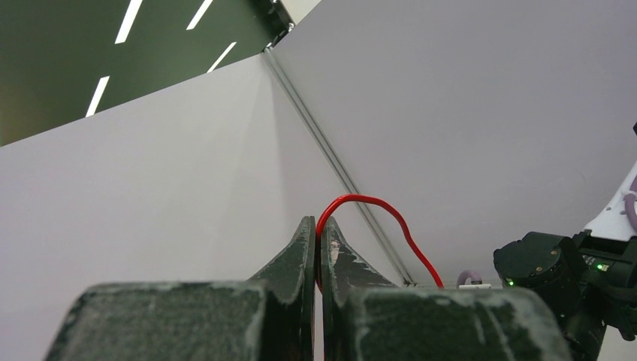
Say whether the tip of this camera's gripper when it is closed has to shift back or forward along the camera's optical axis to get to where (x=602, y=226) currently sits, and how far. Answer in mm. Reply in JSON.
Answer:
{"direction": "forward", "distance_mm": 195}

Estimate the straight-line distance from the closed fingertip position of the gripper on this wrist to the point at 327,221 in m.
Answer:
0.01

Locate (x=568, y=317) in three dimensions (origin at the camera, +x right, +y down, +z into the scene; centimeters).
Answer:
(21.2, 11.8, 27.8)

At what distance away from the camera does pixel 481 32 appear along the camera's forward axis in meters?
0.70

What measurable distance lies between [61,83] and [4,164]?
259.5cm

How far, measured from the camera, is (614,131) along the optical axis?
2.175ft

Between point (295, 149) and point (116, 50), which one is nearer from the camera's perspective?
point (295, 149)

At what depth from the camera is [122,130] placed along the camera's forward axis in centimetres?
71.4

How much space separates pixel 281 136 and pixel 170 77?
10.283ft

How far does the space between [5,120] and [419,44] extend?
10.032ft

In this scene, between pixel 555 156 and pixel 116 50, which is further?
pixel 116 50

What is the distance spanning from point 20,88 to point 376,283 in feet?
10.59

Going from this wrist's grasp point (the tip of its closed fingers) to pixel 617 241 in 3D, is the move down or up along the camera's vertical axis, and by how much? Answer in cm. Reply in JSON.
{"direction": "down", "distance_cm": 4.1}

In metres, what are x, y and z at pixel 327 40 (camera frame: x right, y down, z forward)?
(0.010, -0.399, 0.914)

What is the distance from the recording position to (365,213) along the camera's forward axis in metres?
1.14

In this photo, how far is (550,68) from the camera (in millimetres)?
669

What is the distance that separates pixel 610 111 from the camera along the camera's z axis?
2.135 feet

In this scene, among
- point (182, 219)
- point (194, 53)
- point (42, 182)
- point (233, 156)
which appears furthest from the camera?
point (194, 53)

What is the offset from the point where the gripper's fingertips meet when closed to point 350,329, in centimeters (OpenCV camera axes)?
(0.5, -0.2, -11.3)

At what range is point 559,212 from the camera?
801mm

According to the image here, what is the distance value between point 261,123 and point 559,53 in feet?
2.44

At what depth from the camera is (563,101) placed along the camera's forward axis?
68.5 centimetres

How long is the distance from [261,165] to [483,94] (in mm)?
604

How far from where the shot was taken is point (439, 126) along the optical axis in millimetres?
860

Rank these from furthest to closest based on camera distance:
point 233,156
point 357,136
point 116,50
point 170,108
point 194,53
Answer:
point 194,53 → point 116,50 → point 357,136 → point 233,156 → point 170,108

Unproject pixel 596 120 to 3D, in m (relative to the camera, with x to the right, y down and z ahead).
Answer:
(0.570, -0.127, 0.670)

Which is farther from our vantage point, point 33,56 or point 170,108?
point 33,56
